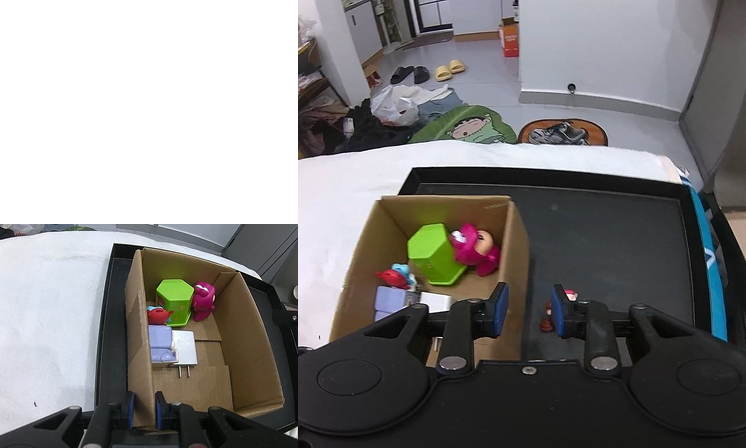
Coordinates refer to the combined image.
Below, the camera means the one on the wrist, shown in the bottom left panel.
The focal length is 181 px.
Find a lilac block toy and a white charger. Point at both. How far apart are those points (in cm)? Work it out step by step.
Lilac block toy: at (160, 343), depth ≈ 20.5 cm
White charger: at (184, 348), depth ≈ 23.2 cm
Gap in the image plane ≈ 3.4 cm
Depth gap = 23.2 - 20.5 = 2.7 cm
Total distance = √(gap in the image plane² + depth gap²) = √(3.4² + 2.7²) = 4.3 cm
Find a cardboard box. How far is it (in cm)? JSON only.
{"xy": [239, 336], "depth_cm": 23.4}
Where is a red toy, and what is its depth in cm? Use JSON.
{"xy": [158, 315], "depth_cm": 20.4}
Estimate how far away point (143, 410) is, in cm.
13.6
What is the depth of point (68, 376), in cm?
21.4
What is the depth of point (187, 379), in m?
0.235
